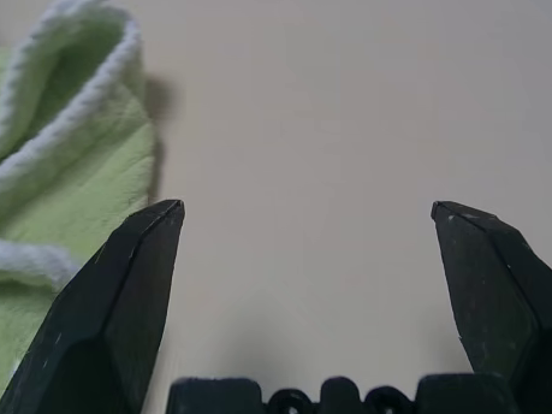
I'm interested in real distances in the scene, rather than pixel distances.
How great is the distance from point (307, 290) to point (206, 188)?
65 millimetres

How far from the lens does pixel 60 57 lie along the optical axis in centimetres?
24.4

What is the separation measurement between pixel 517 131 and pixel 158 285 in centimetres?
22.9

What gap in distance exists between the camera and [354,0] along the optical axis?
341mm

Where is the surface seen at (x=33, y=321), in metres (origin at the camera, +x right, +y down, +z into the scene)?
(-0.085, 0.040, 0.165)

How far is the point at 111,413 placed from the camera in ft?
0.278

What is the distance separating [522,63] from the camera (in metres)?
0.307

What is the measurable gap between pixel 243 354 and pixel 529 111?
0.712ft

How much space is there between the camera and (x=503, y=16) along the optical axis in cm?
34.7

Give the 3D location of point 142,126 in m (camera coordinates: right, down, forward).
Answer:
(-0.065, -0.039, 0.228)

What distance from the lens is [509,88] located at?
0.942 feet

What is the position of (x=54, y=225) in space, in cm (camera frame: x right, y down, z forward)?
(-8.9, 0.8, 18.9)

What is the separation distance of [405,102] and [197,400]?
23.6 cm

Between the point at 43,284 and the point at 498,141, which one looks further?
the point at 498,141

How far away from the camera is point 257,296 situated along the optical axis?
182 mm

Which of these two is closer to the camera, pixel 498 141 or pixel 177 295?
pixel 177 295

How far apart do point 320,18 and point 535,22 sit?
16.1cm

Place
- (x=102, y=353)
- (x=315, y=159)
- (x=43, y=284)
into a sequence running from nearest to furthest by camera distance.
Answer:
(x=102, y=353) → (x=43, y=284) → (x=315, y=159)

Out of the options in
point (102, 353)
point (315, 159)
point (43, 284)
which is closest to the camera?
point (102, 353)

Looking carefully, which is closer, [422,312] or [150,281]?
[150,281]

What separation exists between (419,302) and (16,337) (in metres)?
0.147

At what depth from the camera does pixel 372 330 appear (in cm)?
17.8

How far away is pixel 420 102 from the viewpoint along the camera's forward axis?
270 millimetres
